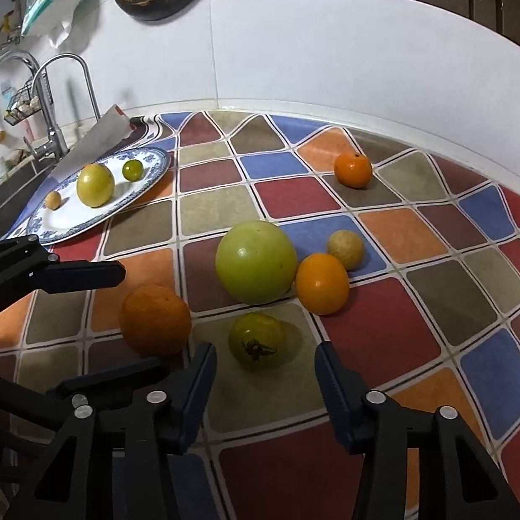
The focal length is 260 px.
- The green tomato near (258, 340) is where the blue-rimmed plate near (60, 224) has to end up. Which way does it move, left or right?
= right
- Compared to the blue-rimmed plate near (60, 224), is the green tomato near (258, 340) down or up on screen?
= down
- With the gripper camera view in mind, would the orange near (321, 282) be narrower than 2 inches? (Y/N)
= Y.
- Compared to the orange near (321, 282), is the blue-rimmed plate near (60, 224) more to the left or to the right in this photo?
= left
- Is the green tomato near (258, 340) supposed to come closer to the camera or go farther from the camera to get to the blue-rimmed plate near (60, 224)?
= farther
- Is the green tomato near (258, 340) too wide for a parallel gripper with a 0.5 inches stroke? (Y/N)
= Y.
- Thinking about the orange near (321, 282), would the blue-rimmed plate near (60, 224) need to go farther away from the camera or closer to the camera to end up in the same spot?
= closer
